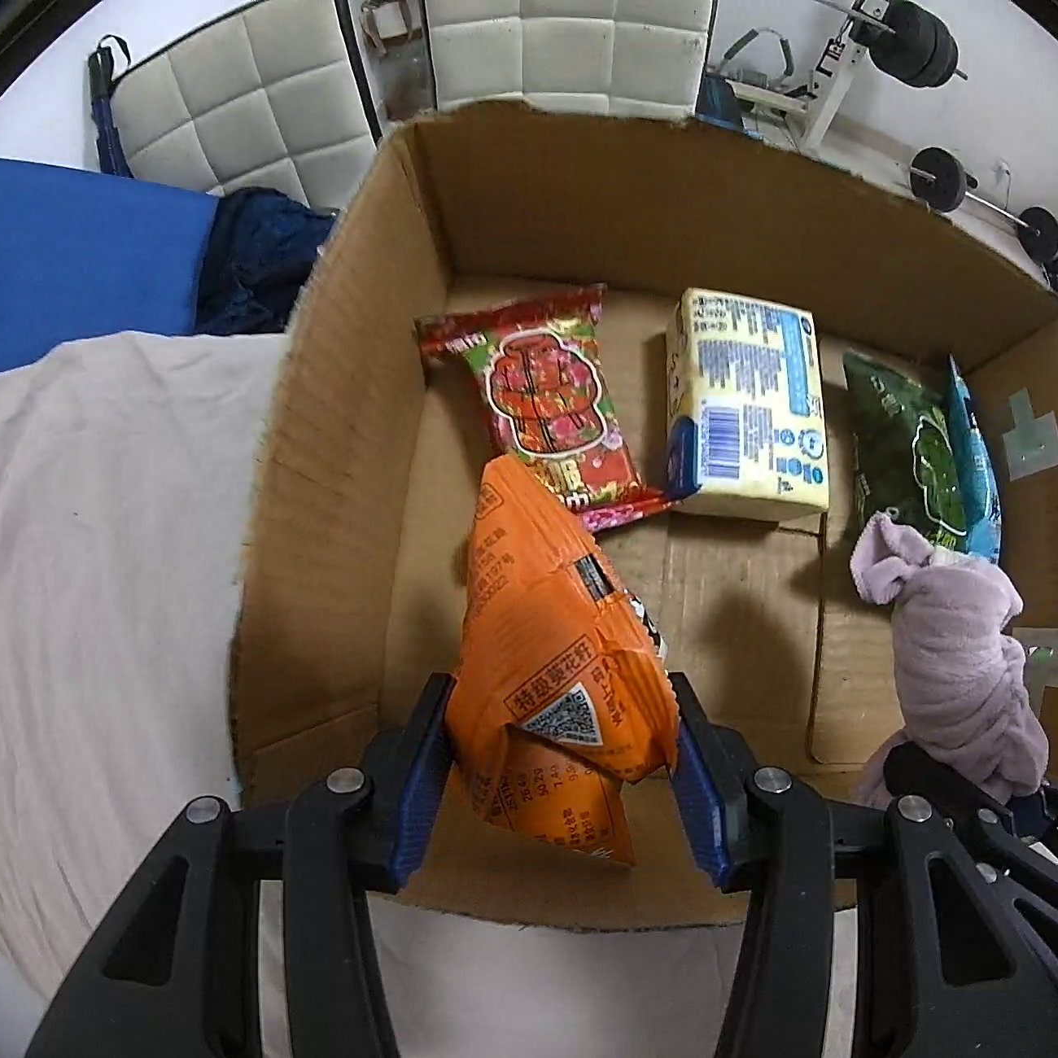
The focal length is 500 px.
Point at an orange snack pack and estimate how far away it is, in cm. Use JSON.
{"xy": [561, 710], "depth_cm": 9.0}
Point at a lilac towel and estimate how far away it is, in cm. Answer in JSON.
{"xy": [959, 684], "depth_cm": 10.8}
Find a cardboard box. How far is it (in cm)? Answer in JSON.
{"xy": [490, 203], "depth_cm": 18.1}
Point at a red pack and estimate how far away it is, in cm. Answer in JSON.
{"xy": [531, 354], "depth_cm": 20.0}
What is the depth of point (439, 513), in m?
0.221
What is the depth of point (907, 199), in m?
0.128
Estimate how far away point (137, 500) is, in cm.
22.1
